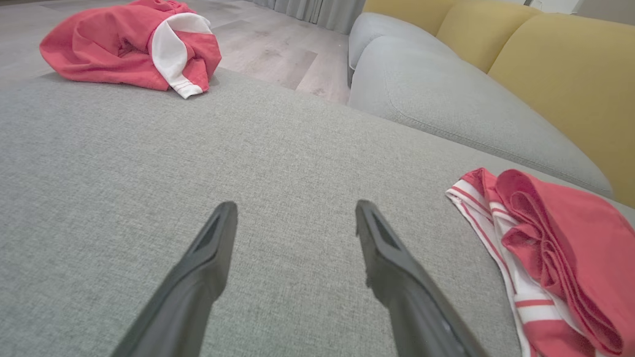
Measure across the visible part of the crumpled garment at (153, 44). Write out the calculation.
Actual size ≈ 17.7 cm
Edges: (53, 29), (221, 55)
Size in pixels = √((221 - 53)² + (55 - 29)²) = 170 px
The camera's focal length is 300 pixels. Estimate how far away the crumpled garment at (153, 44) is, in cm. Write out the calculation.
Distance from the camera = focal length · actual size / size in pixels = 300 · 17.7 / 170 = 31.2 cm
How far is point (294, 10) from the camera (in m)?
3.327
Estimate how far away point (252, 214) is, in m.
0.200
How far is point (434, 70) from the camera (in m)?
0.858
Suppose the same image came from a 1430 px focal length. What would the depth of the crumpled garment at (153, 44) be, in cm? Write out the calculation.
Distance from the camera = focal length · actual size / size in pixels = 1430 · 17.7 / 170 = 148.9 cm
